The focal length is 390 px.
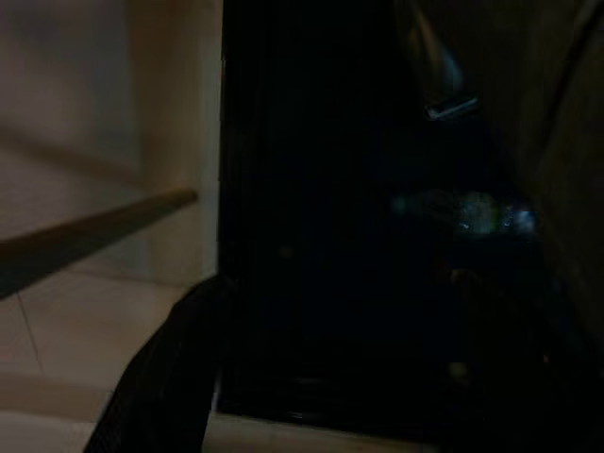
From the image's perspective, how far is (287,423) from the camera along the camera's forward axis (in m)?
0.817

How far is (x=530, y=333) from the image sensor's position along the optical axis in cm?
8.3

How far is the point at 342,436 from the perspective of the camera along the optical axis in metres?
0.808
